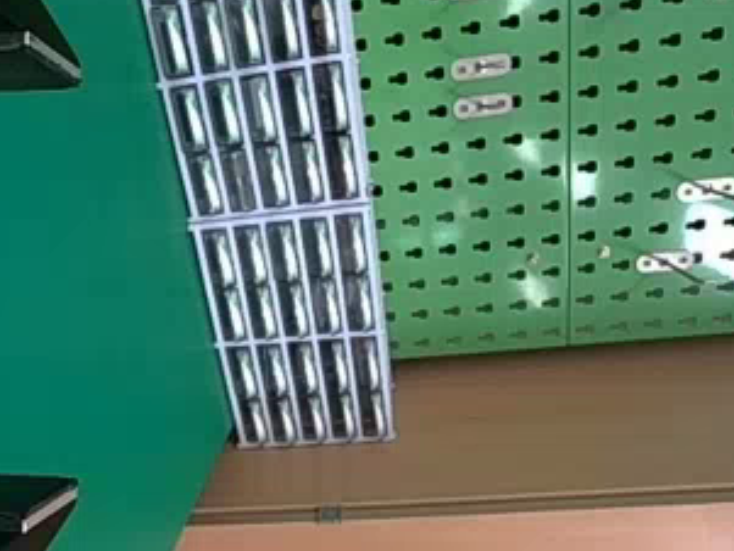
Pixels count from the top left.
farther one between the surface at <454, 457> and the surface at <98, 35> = surface at <454, 457>
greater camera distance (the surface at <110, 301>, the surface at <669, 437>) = surface at <669, 437>
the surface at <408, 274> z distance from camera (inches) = 32
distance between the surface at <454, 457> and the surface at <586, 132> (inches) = 19
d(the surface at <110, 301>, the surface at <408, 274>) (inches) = 18
